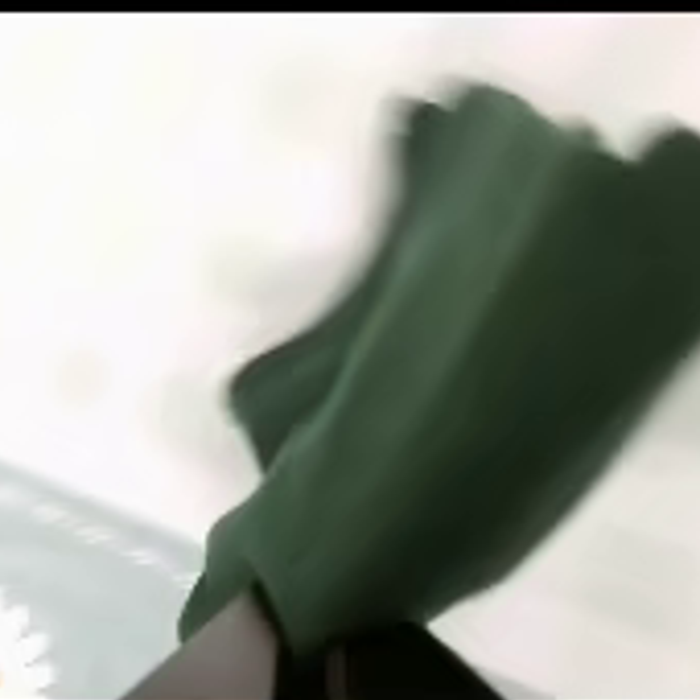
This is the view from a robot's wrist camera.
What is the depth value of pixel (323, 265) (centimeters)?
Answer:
45.8cm
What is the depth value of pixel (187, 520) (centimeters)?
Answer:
49.1cm
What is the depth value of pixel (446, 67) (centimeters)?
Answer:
42.6cm
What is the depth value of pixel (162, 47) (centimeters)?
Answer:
49.6cm
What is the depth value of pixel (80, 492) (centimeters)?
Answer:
52.4cm
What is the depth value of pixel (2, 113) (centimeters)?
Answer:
55.2cm
